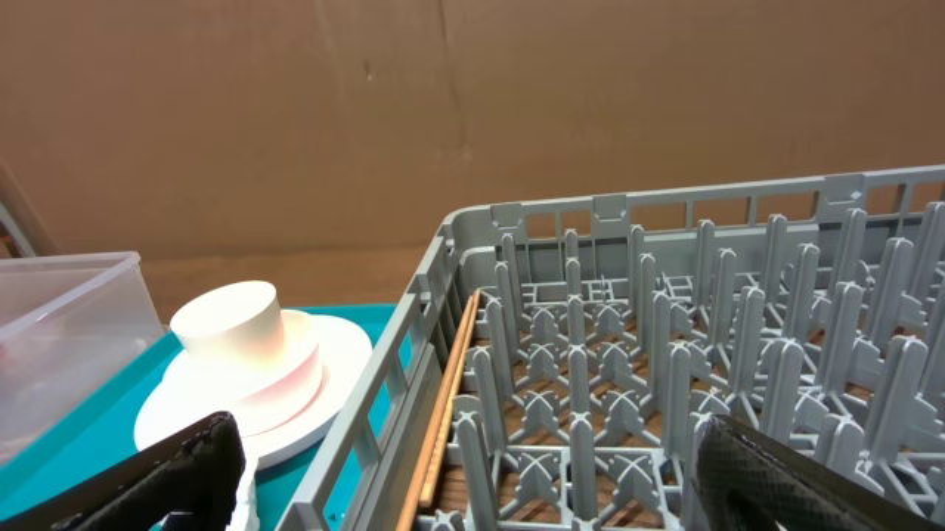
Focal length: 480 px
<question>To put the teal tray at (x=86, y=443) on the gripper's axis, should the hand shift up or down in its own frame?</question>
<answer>Down.</answer>
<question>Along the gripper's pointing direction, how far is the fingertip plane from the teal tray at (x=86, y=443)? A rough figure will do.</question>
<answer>Approximately 0.22 m.</answer>
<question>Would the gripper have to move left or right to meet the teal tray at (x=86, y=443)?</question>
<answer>Left.</answer>
